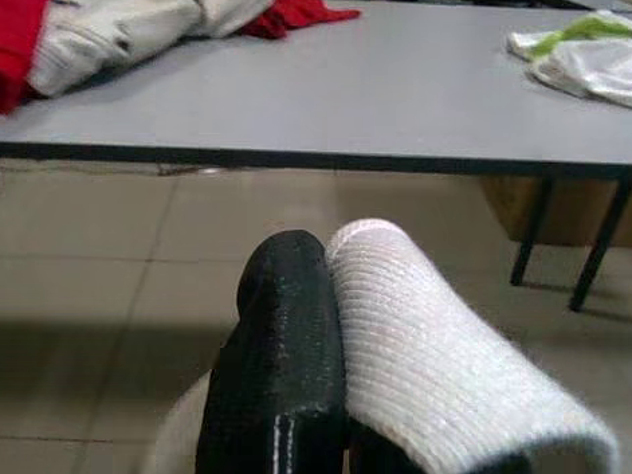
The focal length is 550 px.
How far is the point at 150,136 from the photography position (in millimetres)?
422

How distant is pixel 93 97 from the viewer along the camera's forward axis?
48.6 centimetres

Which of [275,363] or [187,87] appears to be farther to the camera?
[187,87]

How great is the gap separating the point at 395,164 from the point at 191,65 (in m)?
0.291

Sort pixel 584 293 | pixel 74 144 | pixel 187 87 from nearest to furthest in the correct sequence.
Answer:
pixel 74 144 → pixel 187 87 → pixel 584 293

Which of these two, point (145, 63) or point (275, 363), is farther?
point (145, 63)

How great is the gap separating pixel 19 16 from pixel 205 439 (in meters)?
0.515

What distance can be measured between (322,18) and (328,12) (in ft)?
0.167

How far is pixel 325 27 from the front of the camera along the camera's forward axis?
0.780 metres

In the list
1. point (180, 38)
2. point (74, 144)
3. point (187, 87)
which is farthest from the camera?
point (180, 38)

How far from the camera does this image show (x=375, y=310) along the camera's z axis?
2.75 inches

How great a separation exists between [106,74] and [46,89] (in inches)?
3.63

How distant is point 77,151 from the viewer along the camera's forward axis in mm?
401

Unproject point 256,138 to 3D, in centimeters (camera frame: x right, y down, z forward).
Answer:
(-4.7, -7.8, 43.1)

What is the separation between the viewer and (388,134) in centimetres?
45.6

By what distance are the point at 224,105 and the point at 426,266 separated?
437 mm

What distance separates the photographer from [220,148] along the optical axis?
0.413m

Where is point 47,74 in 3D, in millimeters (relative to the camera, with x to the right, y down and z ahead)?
(-233, -141, 457)

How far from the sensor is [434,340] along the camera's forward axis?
2.52 inches

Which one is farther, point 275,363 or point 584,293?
point 584,293

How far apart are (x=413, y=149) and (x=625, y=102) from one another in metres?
0.269

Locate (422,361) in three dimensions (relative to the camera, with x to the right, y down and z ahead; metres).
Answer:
(0.012, 0.014, 0.062)

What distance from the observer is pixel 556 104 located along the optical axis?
1.795 ft
